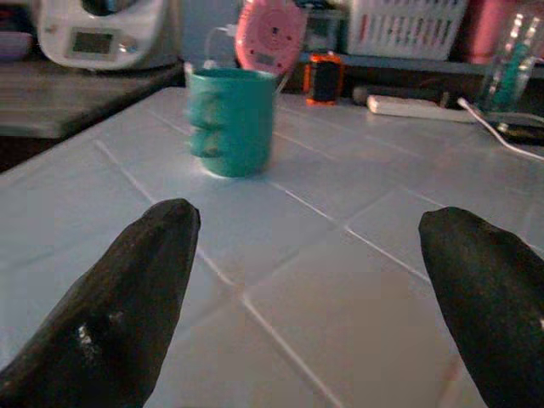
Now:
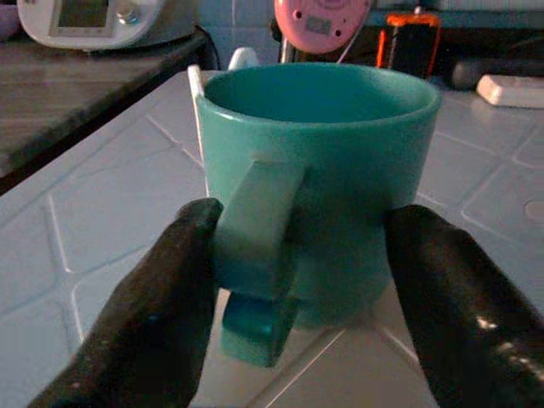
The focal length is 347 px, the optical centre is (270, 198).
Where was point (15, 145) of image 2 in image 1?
[65, 119]
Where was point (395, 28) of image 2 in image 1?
[315, 63]
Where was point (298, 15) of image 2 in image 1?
[251, 52]
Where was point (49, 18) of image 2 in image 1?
[64, 44]
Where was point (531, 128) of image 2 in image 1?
[388, 124]
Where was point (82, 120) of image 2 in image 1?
[101, 111]
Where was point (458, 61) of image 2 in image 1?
[355, 85]
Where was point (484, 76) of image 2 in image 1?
[369, 95]
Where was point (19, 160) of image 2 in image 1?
[65, 129]
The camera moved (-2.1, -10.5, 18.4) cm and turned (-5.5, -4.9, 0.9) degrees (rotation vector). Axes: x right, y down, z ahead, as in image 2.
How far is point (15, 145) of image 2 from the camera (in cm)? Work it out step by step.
In image 1: (65, 119)
Lens distortion: small
Corrected for the turn = (65, 119) rotated by (5.5, 4.9, -0.9) degrees = (97, 91)
Parallax in x = 97 - 15 = 82 px
Pixels from centre = 97 - 270 = -173 px
Depth = (focal length * move right - pixels from centre * move ahead) / parallax = (347 * (-2.1) - (-173) * 18.4) / 82 = (-728.7 - (-3183.2)) / 82 = 2454.5 / 82 = 29.9 cm
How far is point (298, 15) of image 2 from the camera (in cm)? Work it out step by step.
In image 1: (251, 52)
Lens distortion: small
Corrected for the turn = (251, 52) rotated by (5.5, 4.9, -0.9) degrees = (278, 11)
Parallax in x = 278 - 298 = -20 px
Pixels from centre = 278 - 270 = 8 px
Depth = (focal length * move right - pixels from centre * move ahead) / parallax = (347 * (-2.1) - 8 * 18.4) / (-20) = (-728.7 - 147.2) / (-20) = -875.9 / (-20) = 43.8 cm
